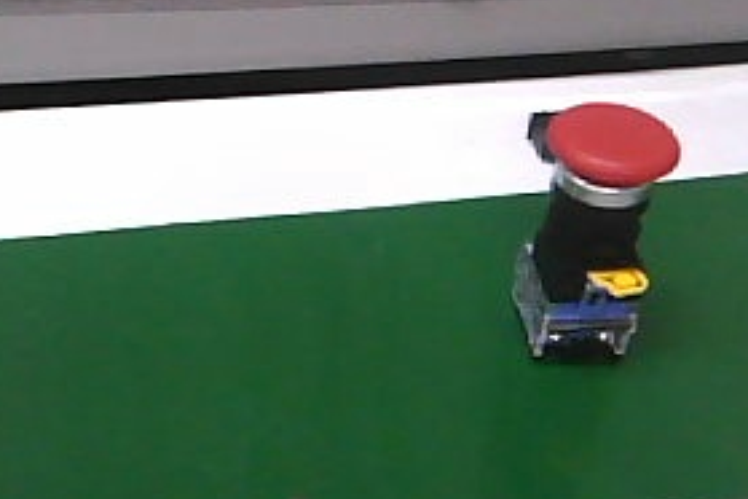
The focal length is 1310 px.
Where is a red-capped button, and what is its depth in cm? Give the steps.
Position in the image: (607, 143)
Endpoints: (548, 144), (679, 144)
Size in pixels = 679 - 548 = 131 px
Actual size ~ 3.7 cm
Distance = focal length * actual size / size in pixels = 1310 * 3.7 / 131 = 37.0 cm
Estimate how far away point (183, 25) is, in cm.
61.4
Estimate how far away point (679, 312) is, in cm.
43.6
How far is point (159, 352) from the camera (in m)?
0.41
